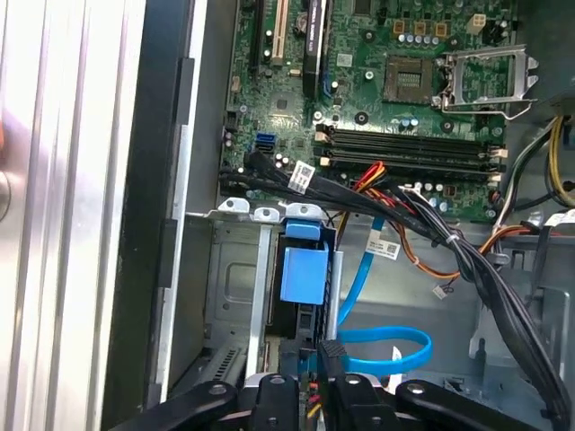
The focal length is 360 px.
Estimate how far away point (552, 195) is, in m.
0.285
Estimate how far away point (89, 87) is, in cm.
34.6
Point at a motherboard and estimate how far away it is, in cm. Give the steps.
Pixel: (340, 83)
Edges: (229, 88), (496, 111)
Apparent size = sqrt((496 - 229)^2 + (111 - 88)^2) = 268 px
Actual size ≈ 23.4 cm
Distance from the camera = focal length * actual size / apparent size = 360 * 23.4 / 268 = 31.4 cm
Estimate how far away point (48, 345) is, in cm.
34.3
